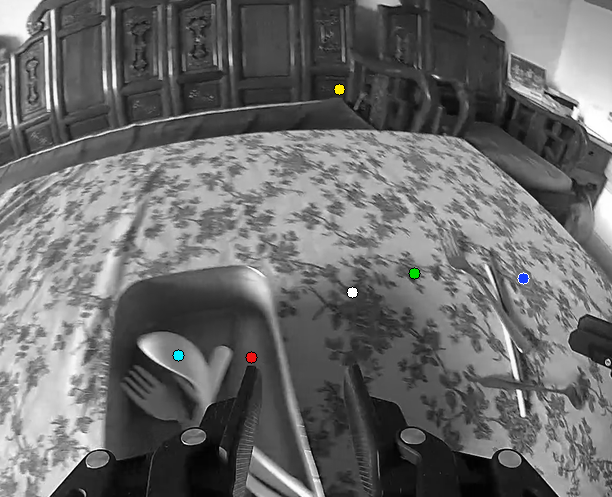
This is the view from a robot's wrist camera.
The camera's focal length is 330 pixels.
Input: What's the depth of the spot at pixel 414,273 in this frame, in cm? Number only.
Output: 34
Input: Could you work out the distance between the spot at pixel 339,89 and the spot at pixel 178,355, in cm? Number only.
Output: 124
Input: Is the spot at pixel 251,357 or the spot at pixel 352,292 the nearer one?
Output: spot at pixel 251,357
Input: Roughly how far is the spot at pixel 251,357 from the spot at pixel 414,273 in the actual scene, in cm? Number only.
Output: 19
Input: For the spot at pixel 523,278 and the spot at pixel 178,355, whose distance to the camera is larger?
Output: spot at pixel 523,278
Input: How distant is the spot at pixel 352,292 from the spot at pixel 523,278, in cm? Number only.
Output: 24
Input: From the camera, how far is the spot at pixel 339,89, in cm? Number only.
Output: 119
